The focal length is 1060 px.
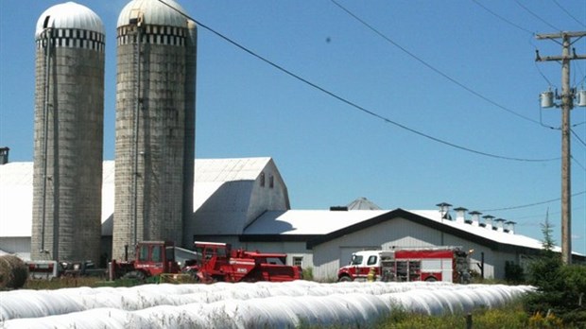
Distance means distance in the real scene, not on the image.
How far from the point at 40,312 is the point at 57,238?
43776 mm

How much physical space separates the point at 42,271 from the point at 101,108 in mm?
13333

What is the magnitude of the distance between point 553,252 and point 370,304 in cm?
847

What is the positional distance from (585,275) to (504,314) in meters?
2.30

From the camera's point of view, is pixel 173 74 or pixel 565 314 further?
pixel 173 74

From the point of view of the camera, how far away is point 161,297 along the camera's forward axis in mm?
22906

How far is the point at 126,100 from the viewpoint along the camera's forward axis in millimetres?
61656

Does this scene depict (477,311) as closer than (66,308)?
No

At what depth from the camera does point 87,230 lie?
6203 cm

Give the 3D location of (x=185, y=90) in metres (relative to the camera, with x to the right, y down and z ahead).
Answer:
(-6.30, -4.36, 62.44)

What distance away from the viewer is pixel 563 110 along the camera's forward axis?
39438mm

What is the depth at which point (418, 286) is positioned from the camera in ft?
120

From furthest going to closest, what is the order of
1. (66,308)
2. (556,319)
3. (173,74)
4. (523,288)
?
(173,74), (523,288), (556,319), (66,308)

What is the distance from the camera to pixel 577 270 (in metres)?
27.8

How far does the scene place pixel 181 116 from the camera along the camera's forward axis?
6197cm

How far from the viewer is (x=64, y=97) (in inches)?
2420

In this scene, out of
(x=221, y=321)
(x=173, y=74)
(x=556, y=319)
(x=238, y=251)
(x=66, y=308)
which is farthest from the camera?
(x=173, y=74)

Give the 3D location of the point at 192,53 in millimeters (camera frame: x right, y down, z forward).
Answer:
(-5962, -6578, 62938)

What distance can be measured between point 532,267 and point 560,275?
0.91 meters

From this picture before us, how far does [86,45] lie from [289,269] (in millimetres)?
22830

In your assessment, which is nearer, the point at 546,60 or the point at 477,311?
the point at 477,311

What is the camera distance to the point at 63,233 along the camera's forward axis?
61125mm

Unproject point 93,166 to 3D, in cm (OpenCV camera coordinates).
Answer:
(-1179, 14, 6269)
